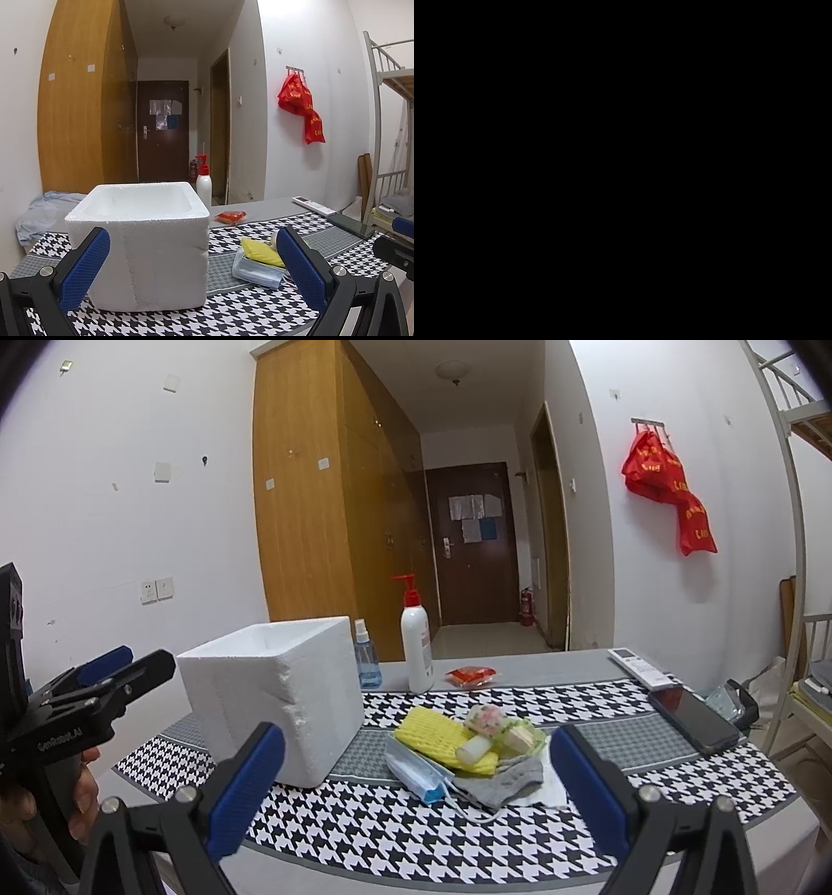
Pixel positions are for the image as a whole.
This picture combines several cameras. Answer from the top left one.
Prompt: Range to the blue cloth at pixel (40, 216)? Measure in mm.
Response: Approximately 950 mm.

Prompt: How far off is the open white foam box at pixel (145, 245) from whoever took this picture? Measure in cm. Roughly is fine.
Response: It's 22 cm away.

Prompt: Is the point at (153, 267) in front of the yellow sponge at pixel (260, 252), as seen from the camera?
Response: Yes.

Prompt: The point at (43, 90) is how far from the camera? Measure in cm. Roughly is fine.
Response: Approximately 112 cm.

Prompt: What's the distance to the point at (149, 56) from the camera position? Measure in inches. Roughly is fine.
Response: Roughly 139 in from the viewpoint.

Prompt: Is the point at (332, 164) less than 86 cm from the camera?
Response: No.

